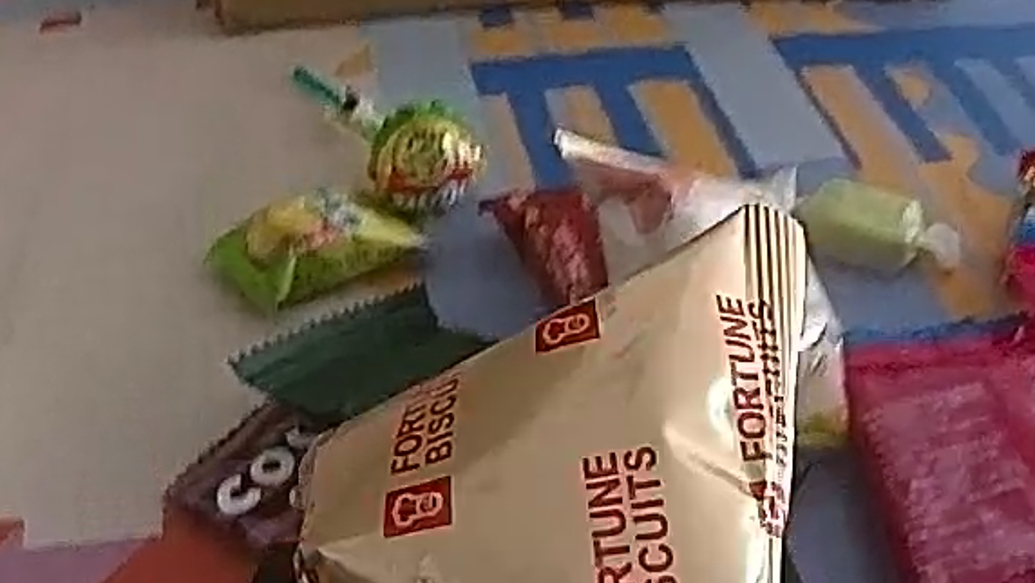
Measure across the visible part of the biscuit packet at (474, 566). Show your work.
Physical size ≈ 4.6 cm
Edges: (303, 581), (783, 540)
Size in the image = √((783 - 303)² + (581 - 540)²) = 482 px
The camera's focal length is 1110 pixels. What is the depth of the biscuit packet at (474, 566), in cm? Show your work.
Distance = focal length · physical size / size in the image = 1110 · 4.6 / 482 = 10.6 cm
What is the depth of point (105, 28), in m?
0.316
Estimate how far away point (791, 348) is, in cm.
11.6
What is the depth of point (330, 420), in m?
0.180
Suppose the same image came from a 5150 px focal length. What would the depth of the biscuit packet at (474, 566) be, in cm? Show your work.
Distance = focal length · physical size / size in the image = 5150 · 4.6 / 482 = 49.1 cm
